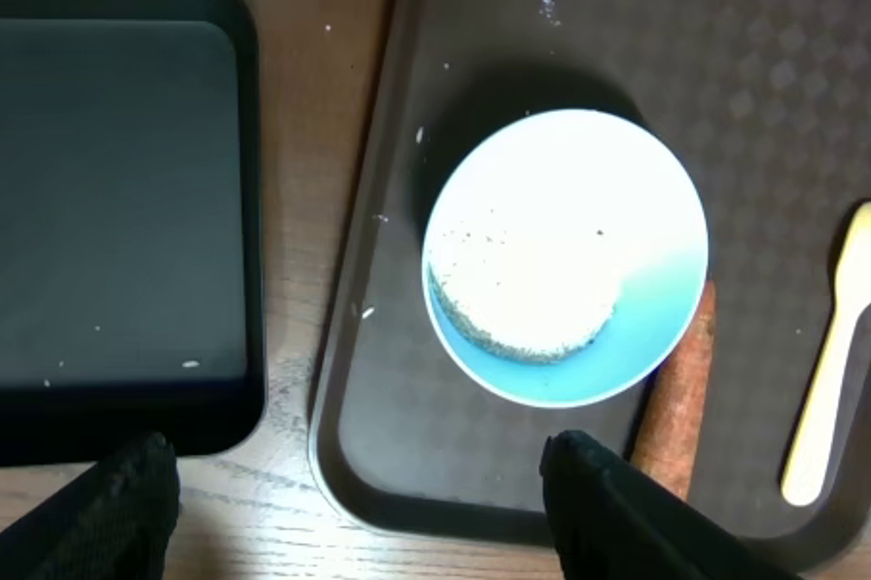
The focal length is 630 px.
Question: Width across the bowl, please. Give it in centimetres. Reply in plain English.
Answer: It measures about 11.7 cm.

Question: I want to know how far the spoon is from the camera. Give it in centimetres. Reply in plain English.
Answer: Its depth is about 31.1 cm.

